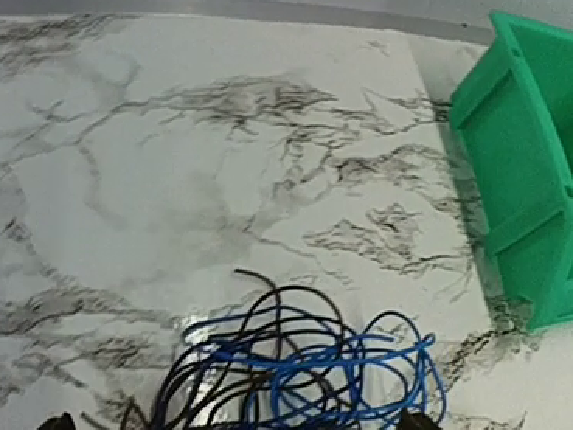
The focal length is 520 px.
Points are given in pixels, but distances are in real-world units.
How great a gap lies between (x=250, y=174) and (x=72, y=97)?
0.361 ft

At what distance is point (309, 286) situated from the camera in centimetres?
26.4

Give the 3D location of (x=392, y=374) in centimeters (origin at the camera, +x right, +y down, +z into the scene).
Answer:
(5.4, 8.1, 25.6)

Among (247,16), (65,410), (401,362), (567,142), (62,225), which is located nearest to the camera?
(65,410)

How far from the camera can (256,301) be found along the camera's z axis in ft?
0.830

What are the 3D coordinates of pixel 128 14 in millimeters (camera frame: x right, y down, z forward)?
(-100, -128, 308)

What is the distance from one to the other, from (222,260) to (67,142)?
10.4 centimetres

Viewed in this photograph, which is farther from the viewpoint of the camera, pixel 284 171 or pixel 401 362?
pixel 284 171

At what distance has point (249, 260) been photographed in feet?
0.856

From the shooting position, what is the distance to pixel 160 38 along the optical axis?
1.005 feet

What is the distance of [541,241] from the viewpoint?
257 millimetres

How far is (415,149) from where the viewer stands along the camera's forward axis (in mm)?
324

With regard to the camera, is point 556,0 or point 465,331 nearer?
point 465,331

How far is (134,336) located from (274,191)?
0.106m

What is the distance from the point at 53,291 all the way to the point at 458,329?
8.34 inches

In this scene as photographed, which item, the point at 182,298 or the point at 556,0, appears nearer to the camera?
the point at 182,298

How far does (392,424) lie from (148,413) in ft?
0.385

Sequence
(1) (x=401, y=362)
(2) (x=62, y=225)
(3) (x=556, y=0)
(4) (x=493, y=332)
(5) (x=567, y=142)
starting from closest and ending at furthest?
(2) (x=62, y=225), (1) (x=401, y=362), (4) (x=493, y=332), (5) (x=567, y=142), (3) (x=556, y=0)

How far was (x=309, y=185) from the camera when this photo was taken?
0.290m

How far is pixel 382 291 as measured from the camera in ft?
0.901

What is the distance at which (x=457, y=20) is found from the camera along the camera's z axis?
413 millimetres

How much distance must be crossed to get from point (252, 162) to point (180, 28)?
10.5cm

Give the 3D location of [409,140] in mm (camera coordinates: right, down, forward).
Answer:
(78, -46, 326)
